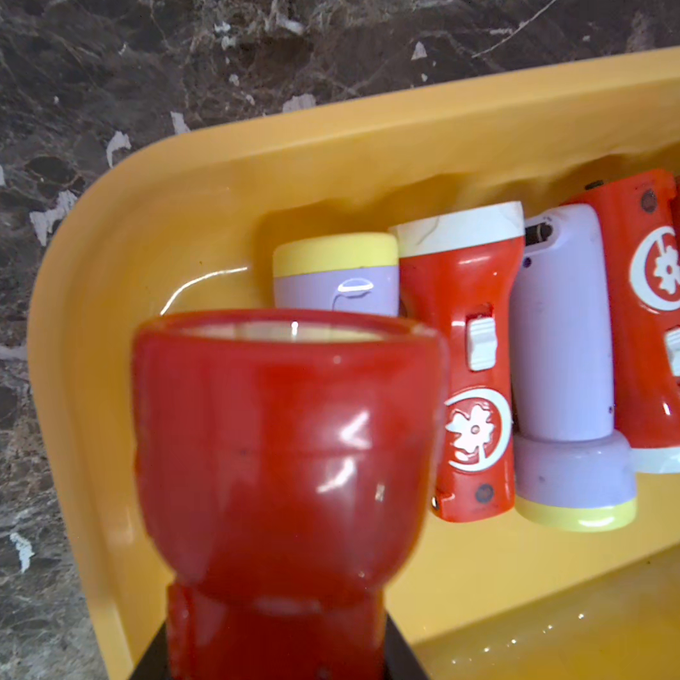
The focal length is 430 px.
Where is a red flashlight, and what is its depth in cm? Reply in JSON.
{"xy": [290, 403], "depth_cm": 5.3}
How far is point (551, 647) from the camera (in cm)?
22.1
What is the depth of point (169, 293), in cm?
16.6
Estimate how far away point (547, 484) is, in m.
0.176
